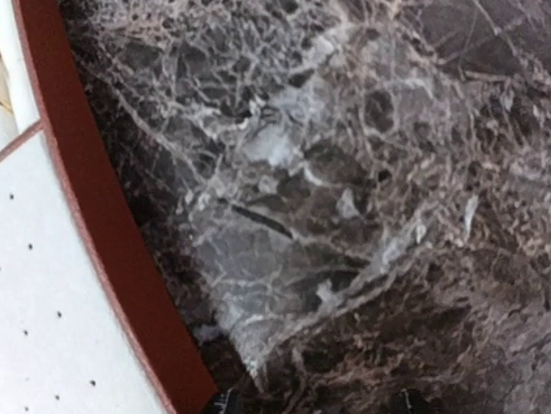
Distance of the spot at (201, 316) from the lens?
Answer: Its depth is about 118mm.
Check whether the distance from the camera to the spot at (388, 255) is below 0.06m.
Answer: no
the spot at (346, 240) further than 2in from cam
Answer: yes
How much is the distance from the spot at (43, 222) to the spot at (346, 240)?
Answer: Just about 76mm.
